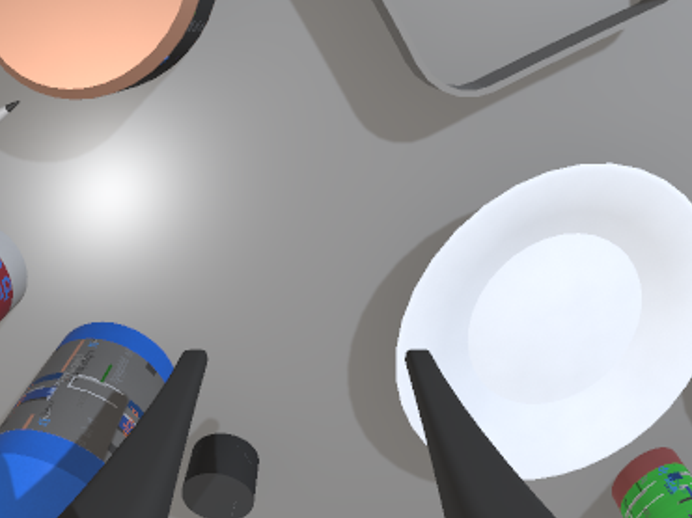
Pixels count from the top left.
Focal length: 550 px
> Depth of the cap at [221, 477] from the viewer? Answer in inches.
9.0 inches
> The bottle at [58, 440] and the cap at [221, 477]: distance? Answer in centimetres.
9.1 centimetres
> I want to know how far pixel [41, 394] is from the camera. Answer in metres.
0.176 metres
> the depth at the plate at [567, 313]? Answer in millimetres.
234 millimetres
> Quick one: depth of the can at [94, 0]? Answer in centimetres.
14.6 centimetres
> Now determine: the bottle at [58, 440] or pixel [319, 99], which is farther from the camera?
pixel [319, 99]
